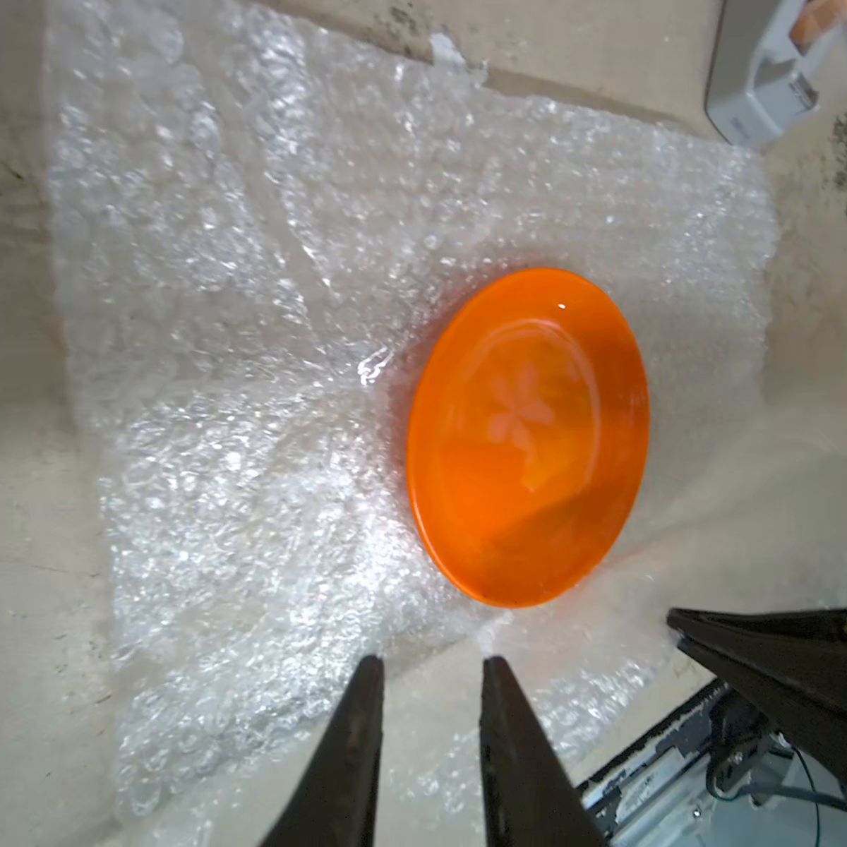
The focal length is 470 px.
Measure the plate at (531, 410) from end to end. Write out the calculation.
Real span ≈ 15.1 cm
Endpoints: (494, 604), (561, 270)
Span in pixels = √((561 - 494)² + (604 - 270)²) = 341 px
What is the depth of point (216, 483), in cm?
17.3
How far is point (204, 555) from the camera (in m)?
0.173
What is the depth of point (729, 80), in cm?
27.9
